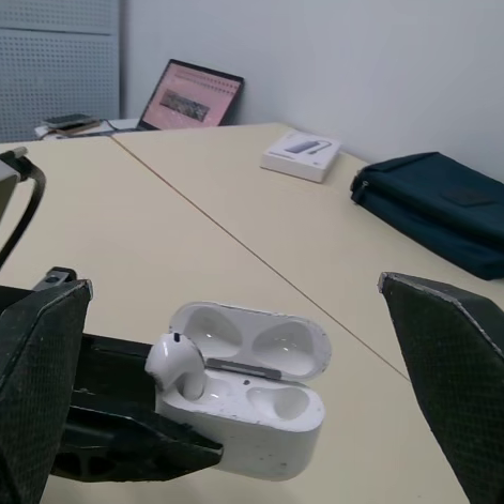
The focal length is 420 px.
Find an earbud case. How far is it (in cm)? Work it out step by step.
Position in the image: (242, 393)
Edge pixels: (149, 376), (324, 405)
Size in the image = √((324 − 149)² + (405 − 376)²) = 177 px
True size ≈ 5.1 cm
Distance = focal length × true size ÷ size in the image = 420 × 5.1 ÷ 177 = 12.1 cm
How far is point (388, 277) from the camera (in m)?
0.100
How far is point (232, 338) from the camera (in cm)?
13.5
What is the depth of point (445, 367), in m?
0.077
